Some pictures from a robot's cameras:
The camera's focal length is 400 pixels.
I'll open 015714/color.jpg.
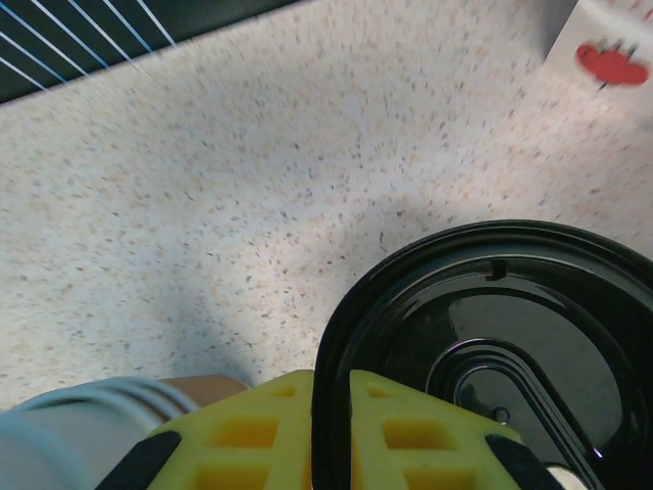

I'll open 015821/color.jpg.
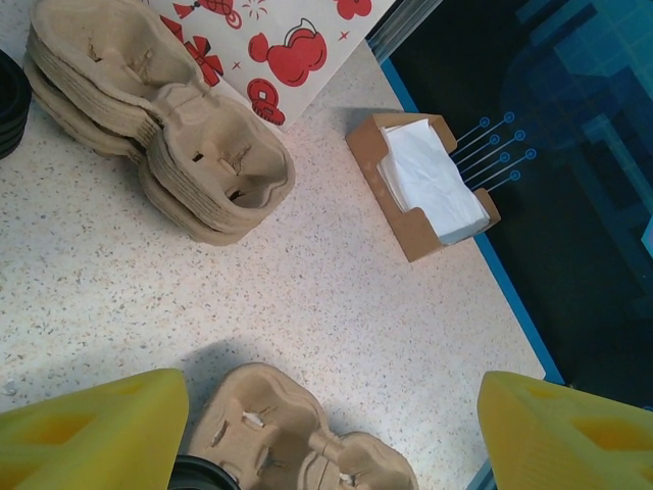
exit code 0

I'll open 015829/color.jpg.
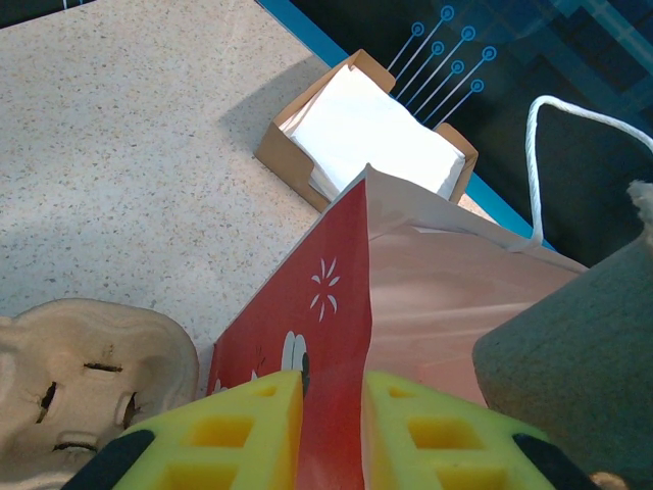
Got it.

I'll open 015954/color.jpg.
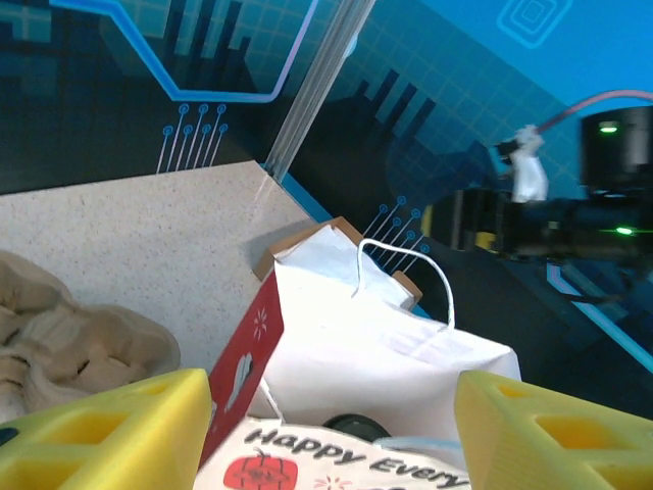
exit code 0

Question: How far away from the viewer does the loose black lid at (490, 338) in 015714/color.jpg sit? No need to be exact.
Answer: about 10 cm

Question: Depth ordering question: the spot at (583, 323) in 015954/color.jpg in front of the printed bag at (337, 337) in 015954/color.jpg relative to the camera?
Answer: no

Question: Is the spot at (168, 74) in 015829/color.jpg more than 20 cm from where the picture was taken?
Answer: yes

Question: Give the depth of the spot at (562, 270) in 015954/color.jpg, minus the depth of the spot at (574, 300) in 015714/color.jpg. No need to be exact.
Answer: 51 cm

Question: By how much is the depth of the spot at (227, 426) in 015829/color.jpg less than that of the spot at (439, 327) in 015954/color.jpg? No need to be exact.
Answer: 23 cm

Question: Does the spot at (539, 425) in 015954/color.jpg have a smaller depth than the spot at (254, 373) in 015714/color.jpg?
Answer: yes

